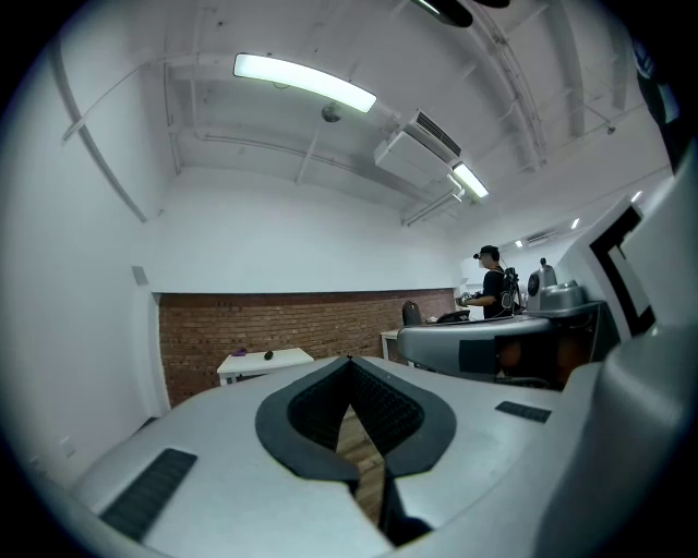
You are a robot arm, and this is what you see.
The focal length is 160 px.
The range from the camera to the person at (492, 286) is 142 cm.
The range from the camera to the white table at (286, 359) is 144 cm.
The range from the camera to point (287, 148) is 172 cm.
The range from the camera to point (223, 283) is 150 cm.
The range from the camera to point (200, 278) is 139 cm.
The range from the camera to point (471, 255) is 369 cm.
